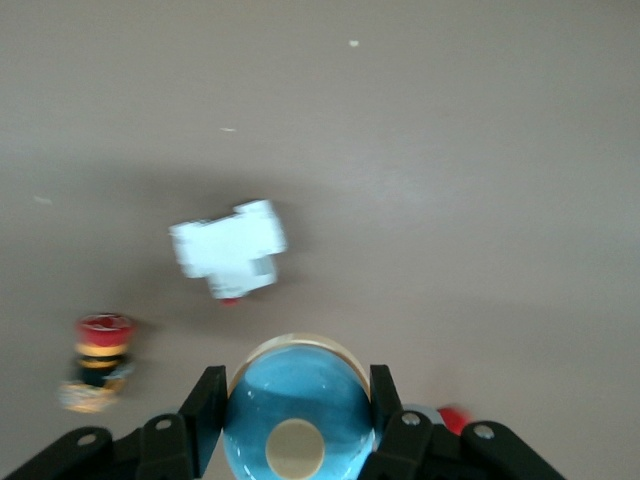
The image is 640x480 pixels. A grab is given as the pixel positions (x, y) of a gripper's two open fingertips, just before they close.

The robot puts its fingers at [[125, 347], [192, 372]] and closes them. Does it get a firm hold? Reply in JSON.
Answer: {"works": false, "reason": "finger_hits_object"}

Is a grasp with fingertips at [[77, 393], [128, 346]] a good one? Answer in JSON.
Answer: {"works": false, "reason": "finger_hits_object"}

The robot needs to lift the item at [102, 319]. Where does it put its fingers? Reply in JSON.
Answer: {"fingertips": [[73, 351], [139, 367]]}

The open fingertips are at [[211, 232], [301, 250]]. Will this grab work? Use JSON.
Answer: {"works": false, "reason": "finger_hits_object"}

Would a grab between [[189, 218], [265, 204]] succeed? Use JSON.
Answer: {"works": false, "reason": "too_narrow"}

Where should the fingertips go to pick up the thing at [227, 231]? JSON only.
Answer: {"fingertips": [[228, 202], [249, 294]]}

